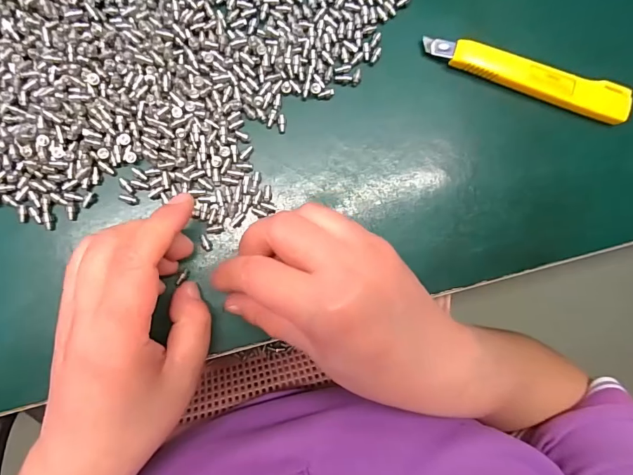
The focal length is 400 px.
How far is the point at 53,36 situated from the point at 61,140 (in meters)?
0.058

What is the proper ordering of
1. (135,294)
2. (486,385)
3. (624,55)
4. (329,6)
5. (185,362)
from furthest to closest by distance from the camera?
(624,55), (329,6), (486,385), (185,362), (135,294)

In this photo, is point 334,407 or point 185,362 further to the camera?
point 334,407

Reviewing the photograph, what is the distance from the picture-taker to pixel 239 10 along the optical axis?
0.768 ft

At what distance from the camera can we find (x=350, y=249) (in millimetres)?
188

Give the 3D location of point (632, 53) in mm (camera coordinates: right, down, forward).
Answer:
(385, -225, 522)

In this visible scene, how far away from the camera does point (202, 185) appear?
0.226 m

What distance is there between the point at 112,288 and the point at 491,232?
217mm

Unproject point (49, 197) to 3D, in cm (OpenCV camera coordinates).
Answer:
(-15.0, -2.2, 21.2)

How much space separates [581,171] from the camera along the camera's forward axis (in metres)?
0.263

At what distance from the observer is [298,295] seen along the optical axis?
6.99 inches

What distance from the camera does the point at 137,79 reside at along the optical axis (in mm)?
218

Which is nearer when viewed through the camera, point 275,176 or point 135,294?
point 135,294

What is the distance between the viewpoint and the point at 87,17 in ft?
0.708

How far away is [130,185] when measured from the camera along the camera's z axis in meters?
0.219

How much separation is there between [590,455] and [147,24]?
0.355 meters

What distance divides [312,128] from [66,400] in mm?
191

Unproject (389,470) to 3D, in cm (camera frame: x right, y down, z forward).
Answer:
(3.8, 12.4, 21.7)

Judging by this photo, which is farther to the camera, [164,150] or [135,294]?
[164,150]

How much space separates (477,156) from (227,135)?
0.152 m

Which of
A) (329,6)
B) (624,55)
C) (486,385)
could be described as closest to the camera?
(486,385)

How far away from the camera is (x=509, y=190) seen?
0.256 meters

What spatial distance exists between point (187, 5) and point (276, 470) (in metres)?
0.270
